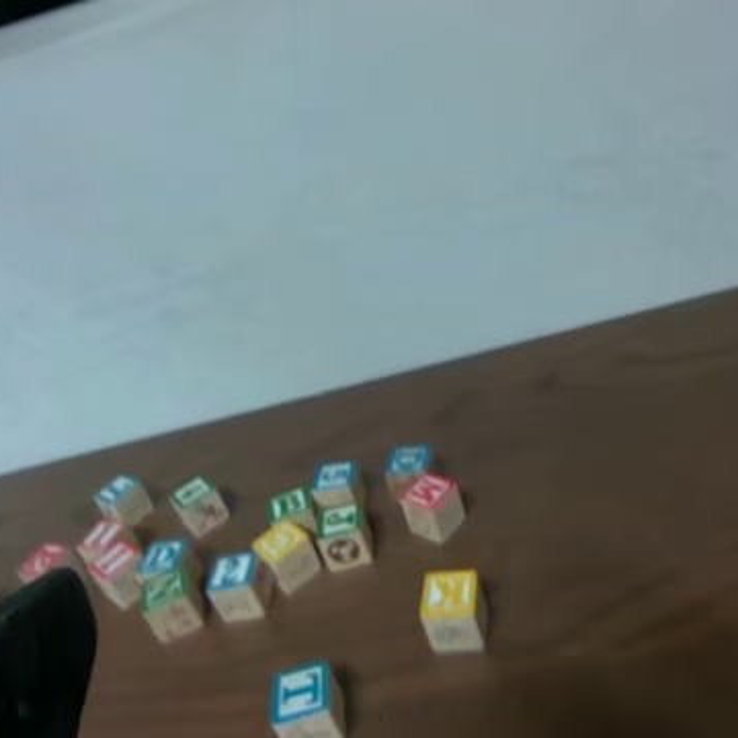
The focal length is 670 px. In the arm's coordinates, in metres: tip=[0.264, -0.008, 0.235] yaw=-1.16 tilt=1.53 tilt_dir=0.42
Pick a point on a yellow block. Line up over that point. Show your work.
Yellow block: at (449, 593)
Going straight down, the gripper lands: below the image
Error right in the image: about -0.027 m
Error up in the image: about 0.201 m
Image right, in the arm's axes = (cos(yaw), sin(yaw)) = (cos(-1.16), sin(-1.16)) = (0.399, -0.917)
Image up, in the arm's axes = (-sin(yaw), cos(yaw)) = (0.917, 0.399)
Move = error right * image right + error up * image up = -0.027 * (0.399, -0.917) + 0.201 * (0.917, 0.399) = (0.174, 0.105) m
Goal = tip + move = (0.264, -0.008) + (0.174, 0.105) = (0.438, 0.097) m
Length of the move = sqrt(0.174^2 + 0.105^2) = 0.203 m
Already lined up (within 0.02 m)? 0.203 >= 0.02, so no
